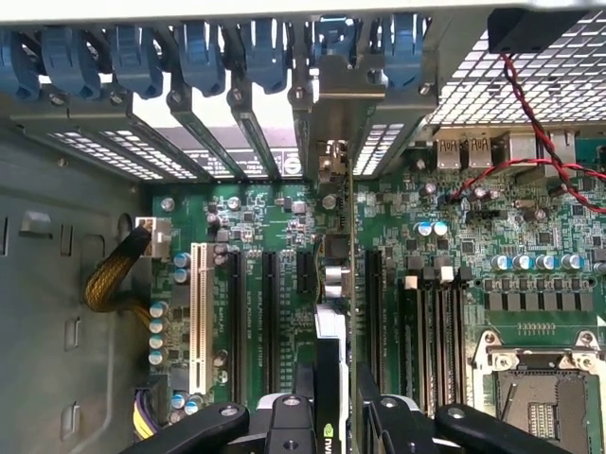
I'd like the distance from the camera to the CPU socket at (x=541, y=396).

Approximately 21.3 cm.

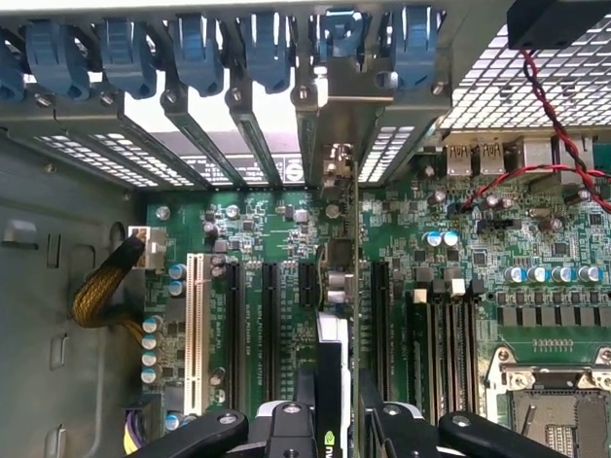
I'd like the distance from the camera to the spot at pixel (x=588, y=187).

Approximately 11.8 cm.

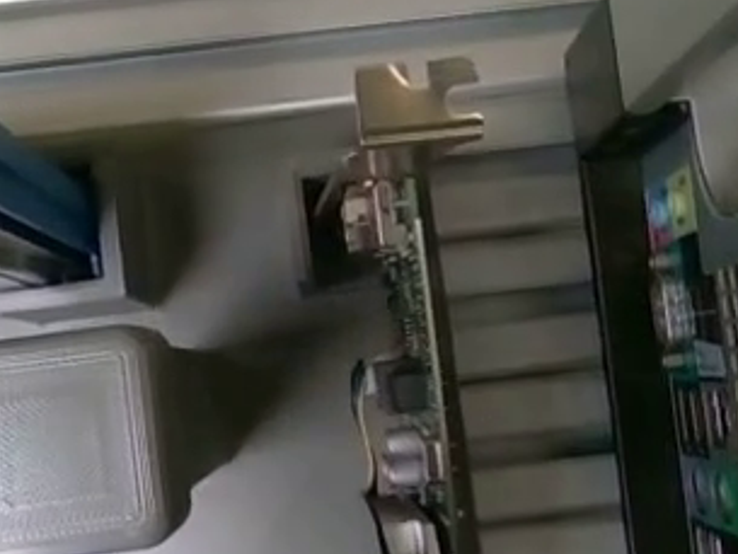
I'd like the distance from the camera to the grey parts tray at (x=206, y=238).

Approximately 26.6 cm.

